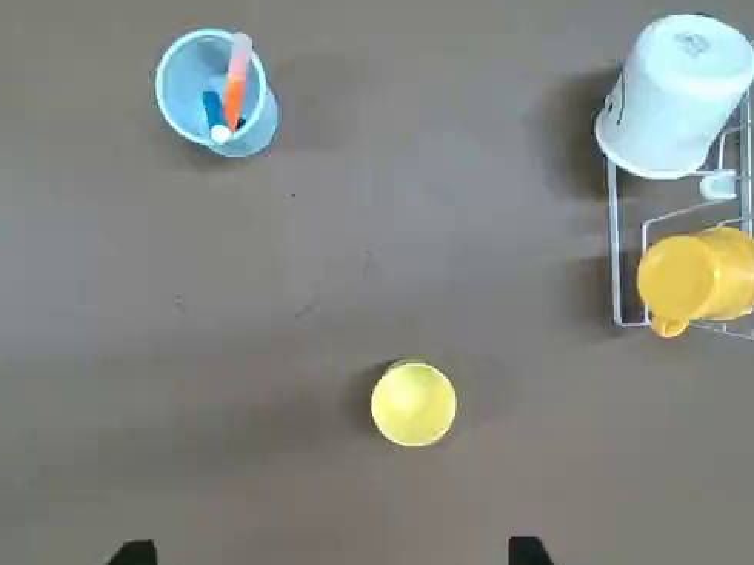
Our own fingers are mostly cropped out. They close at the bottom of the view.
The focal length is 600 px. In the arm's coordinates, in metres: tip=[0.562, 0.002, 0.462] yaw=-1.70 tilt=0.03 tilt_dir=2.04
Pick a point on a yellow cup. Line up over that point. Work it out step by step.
Yellow cup: at (413, 402)
Where the gripper would land: (374, 327)
Error right in the image: about 0.037 m
Error up in the image: about -0.060 m
Image right, in the arm's axes = (cos(yaw), sin(yaw)) = (cos(-1.70), sin(-1.70)) = (-0.129, -0.992)
Image up, in the arm's axes = (-sin(yaw), cos(yaw)) = (0.992, -0.129)
Move = error right * image right + error up * image up = 0.037 * (-0.129, -0.992) + (-0.060) * (0.992, -0.129) = (-0.064, -0.029) m
New position = tip + move = (0.562, 0.002) + (-0.064, -0.029) = (0.498, -0.027) m
Length of the move = sqrt((-0.064)^2 + (-0.029)^2) = 0.070 m
Lined up to begin with (within 0.02 m)? 0.070 >= 0.02, so no
